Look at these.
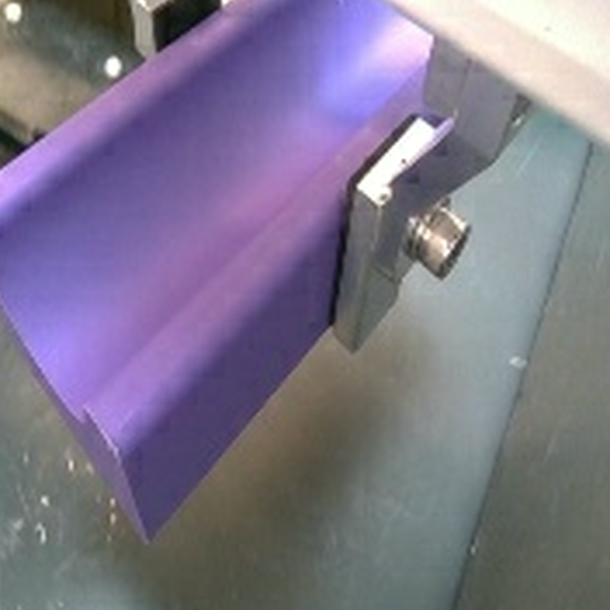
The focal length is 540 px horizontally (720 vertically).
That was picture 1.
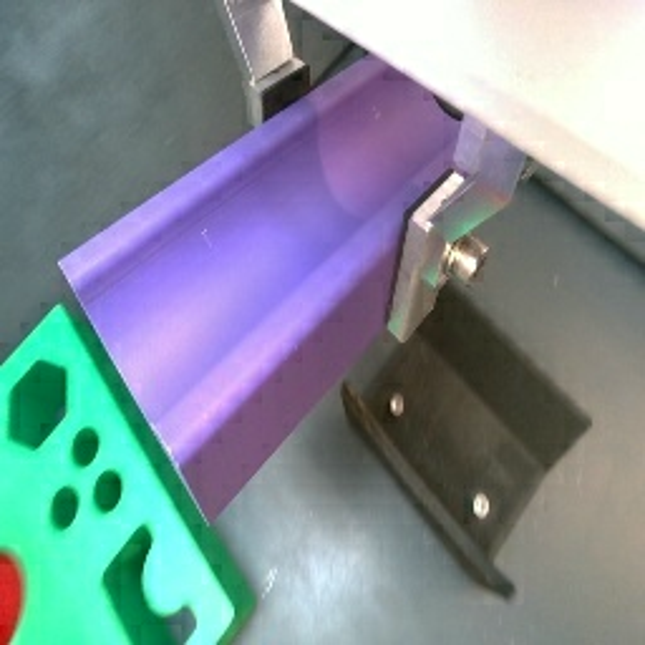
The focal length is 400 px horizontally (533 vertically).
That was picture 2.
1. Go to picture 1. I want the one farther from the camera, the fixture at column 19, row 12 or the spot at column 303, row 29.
the fixture at column 19, row 12
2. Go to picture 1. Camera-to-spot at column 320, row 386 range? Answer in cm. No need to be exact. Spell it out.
twenty-one centimetres
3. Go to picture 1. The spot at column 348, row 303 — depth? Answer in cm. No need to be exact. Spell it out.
thirteen centimetres
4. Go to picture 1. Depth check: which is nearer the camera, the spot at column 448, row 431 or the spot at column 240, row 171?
the spot at column 240, row 171
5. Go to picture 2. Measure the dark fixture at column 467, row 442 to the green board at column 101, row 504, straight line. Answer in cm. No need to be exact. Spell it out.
twenty-six centimetres
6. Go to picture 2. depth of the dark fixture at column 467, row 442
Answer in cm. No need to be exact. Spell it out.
twenty-eight centimetres
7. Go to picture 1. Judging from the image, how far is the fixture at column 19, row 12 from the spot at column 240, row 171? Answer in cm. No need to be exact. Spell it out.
twenty-five centimetres
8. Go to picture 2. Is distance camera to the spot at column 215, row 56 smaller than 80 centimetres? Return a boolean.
true
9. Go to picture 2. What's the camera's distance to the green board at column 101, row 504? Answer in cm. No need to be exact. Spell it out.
twenty-seven centimetres
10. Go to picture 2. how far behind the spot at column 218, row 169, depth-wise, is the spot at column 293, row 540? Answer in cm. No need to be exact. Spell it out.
fifteen centimetres
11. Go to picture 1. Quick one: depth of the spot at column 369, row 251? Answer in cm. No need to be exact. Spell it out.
twelve centimetres
